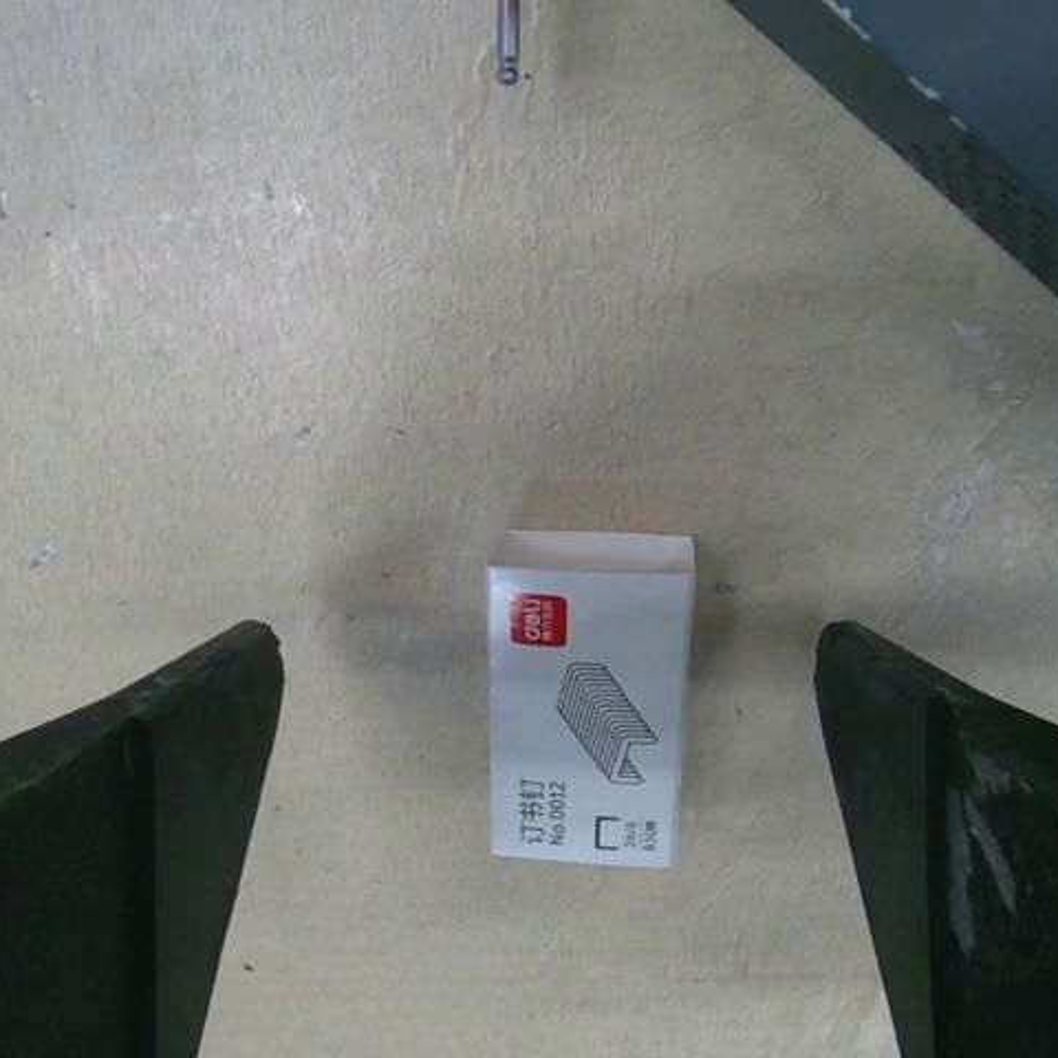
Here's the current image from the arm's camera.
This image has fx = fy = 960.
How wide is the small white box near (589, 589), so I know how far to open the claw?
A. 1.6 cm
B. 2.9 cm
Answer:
B
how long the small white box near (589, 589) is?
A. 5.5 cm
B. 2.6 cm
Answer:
A
